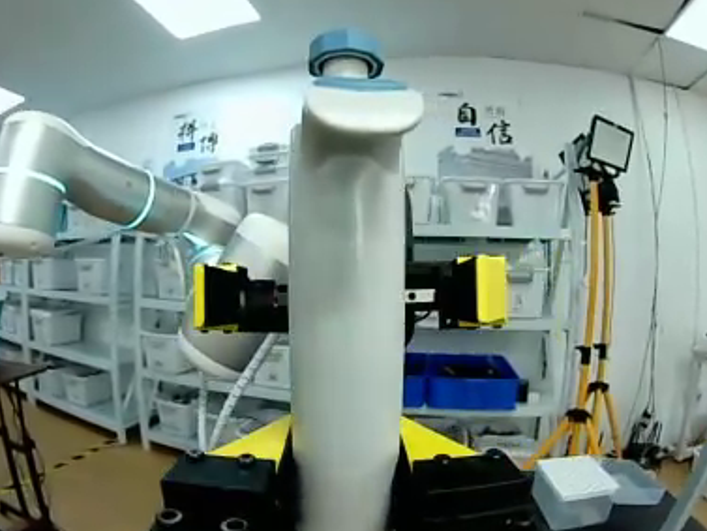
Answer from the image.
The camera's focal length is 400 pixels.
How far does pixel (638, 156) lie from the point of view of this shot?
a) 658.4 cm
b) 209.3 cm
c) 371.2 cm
b

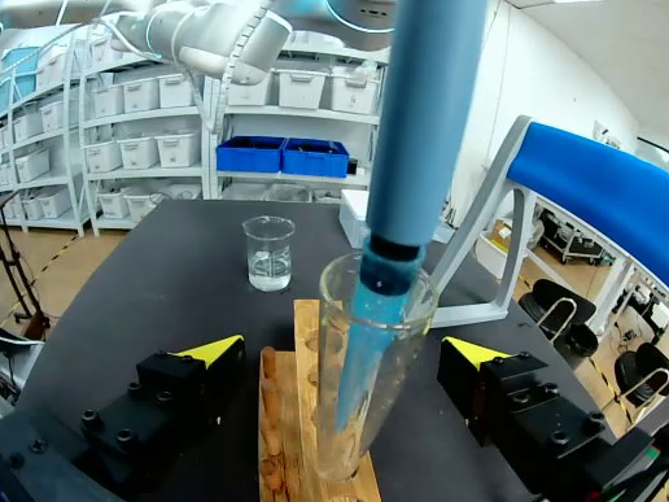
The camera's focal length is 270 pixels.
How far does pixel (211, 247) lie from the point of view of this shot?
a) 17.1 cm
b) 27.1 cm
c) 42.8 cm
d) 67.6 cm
c

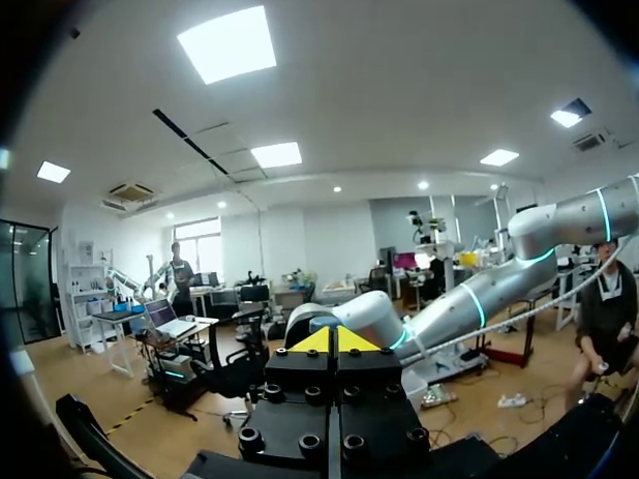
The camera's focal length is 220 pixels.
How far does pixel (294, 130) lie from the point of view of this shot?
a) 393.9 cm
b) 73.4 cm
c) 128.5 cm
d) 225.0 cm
d

